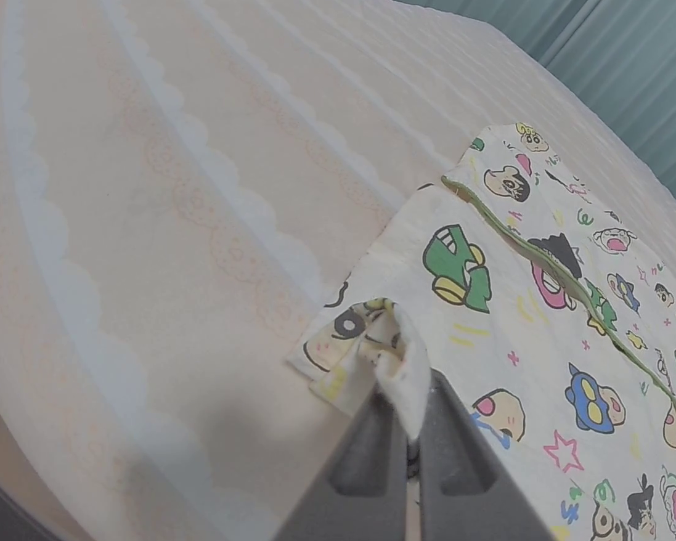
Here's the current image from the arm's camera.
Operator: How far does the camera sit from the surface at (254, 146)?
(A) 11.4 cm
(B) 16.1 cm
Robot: (B)
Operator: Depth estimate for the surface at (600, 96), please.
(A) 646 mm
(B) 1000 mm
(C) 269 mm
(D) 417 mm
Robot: (B)
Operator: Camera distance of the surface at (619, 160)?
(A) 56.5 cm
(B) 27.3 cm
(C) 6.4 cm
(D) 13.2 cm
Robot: (A)
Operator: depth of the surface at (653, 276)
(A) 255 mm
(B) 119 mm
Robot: (A)
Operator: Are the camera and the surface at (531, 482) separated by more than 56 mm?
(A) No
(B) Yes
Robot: (B)
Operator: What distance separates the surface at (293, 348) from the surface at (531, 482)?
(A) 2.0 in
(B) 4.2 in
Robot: (B)
